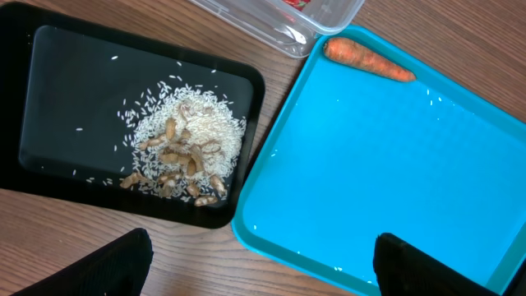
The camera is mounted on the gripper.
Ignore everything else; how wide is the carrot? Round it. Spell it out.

two centimetres

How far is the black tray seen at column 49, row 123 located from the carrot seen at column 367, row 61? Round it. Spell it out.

thirty-seven centimetres

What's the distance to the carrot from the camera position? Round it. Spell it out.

thirty centimetres

